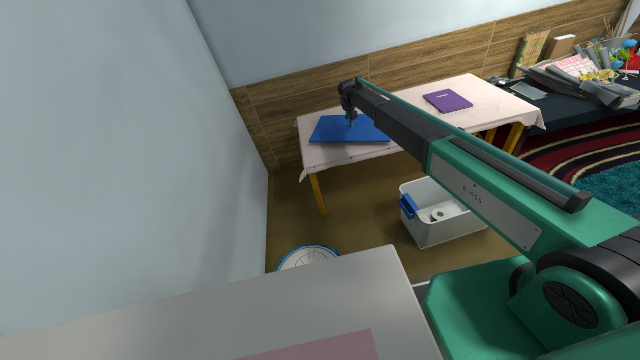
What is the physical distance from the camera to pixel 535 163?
1.275 meters

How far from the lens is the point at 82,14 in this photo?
466mm

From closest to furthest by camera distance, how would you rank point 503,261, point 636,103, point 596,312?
point 596,312, point 503,261, point 636,103

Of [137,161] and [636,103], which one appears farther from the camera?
[636,103]

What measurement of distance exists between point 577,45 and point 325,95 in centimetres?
146.6

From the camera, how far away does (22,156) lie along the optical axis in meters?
0.317

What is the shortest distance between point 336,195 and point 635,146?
64.89 inches

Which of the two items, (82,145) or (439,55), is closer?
(82,145)

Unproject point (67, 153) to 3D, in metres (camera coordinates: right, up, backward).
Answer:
(-0.420, 0.044, -0.375)

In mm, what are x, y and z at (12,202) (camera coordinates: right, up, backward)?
(-404, -30, -296)

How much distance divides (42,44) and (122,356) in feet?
1.702

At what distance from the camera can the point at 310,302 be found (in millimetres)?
181

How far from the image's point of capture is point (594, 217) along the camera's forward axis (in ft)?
0.998

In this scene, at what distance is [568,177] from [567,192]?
1281 mm

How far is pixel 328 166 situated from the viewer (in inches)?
39.86

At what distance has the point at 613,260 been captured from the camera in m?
0.255

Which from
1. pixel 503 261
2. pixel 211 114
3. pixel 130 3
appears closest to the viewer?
pixel 503 261

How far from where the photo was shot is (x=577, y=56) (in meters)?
1.256

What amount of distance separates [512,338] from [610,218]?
227mm

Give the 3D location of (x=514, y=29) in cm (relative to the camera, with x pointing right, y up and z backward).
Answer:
(108.7, 84.1, -125.9)

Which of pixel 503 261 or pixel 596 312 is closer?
pixel 596 312

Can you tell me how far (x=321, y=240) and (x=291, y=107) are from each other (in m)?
0.803

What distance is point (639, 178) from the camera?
3.427 ft
